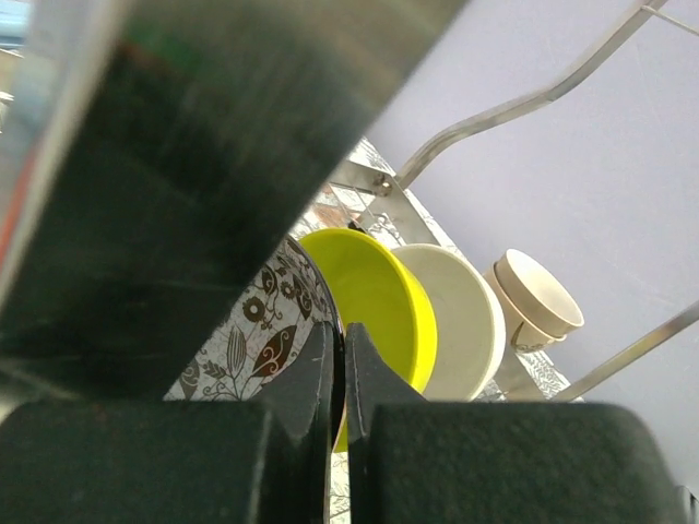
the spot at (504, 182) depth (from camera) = 27.9 inches
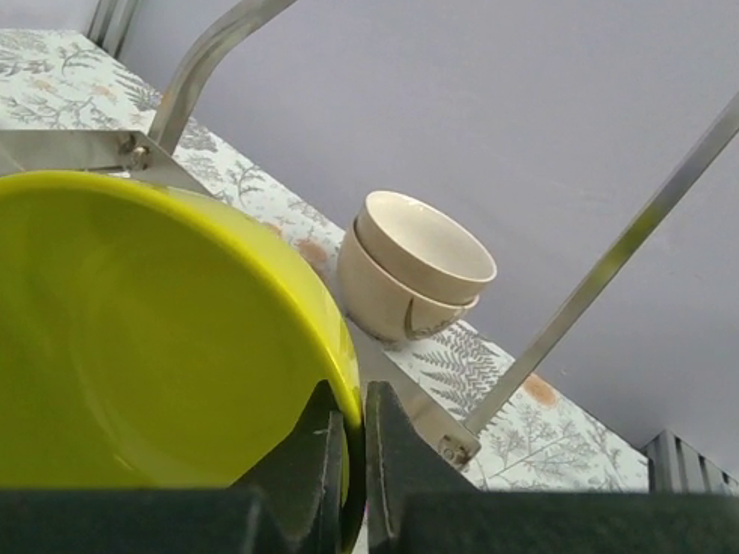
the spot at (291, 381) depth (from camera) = 6.5 inches
